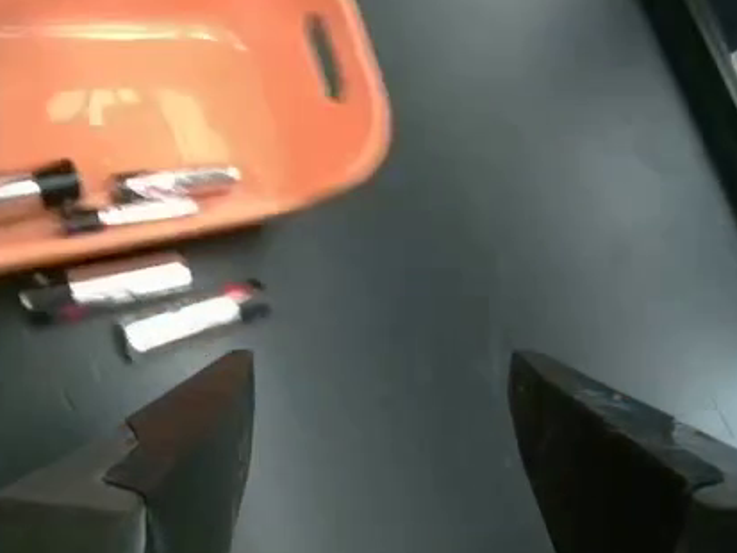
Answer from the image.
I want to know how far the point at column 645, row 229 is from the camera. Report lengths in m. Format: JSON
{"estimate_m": 0.361}
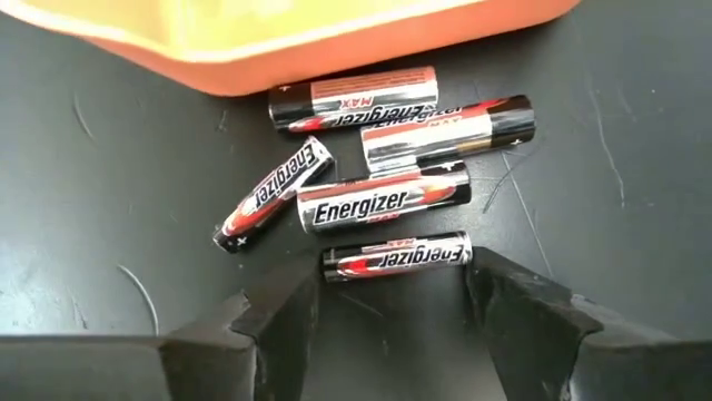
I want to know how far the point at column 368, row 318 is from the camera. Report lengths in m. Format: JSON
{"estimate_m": 0.117}
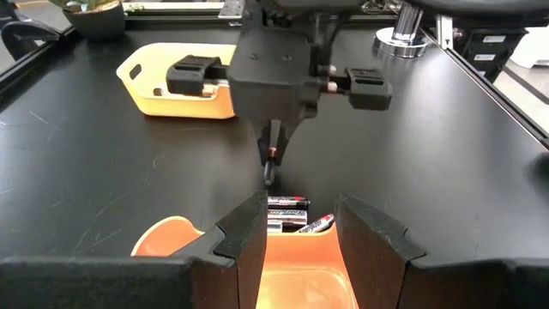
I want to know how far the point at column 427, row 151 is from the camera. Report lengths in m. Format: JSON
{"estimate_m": 0.348}
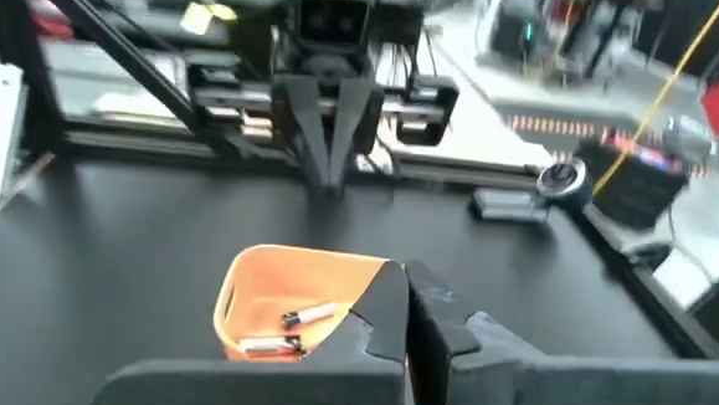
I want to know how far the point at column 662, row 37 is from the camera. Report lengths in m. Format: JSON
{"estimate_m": 3.550}
